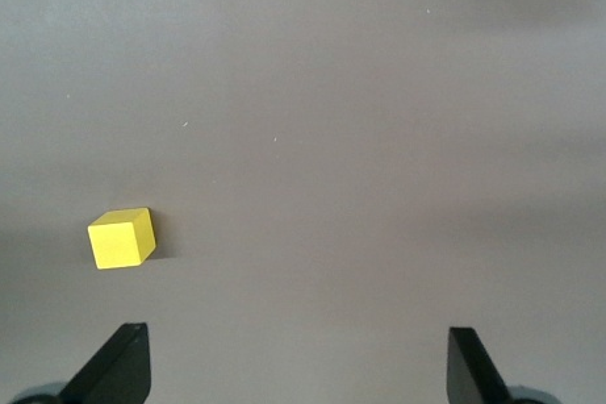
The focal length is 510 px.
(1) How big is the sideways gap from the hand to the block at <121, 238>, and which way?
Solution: Around 8.4 inches to the left.
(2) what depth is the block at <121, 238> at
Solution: 21.0 inches.
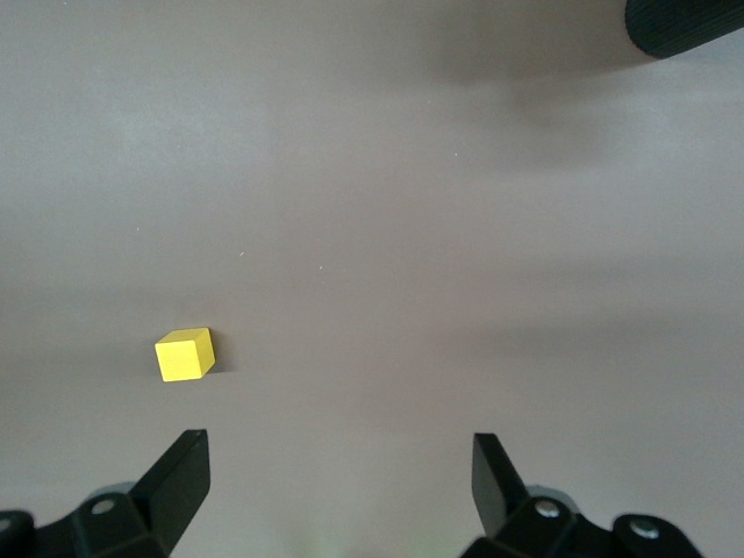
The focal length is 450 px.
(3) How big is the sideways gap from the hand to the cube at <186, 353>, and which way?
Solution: Around 8.3 inches to the left.
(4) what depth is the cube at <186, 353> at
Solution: 21.0 inches.
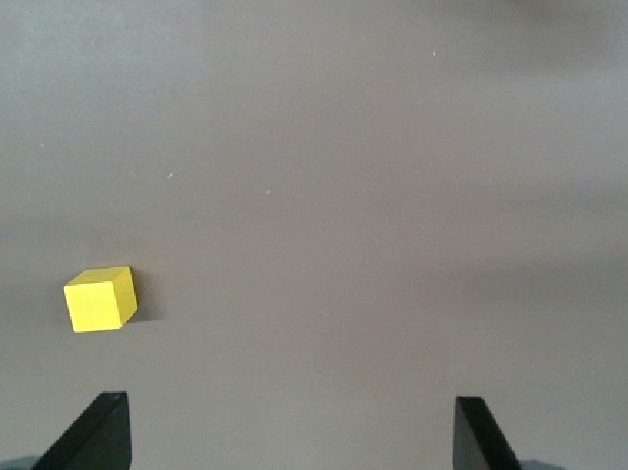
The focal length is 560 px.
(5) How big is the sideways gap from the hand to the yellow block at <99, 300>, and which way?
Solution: Around 8.4 inches to the left.
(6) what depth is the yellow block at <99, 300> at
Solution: 21.0 inches.
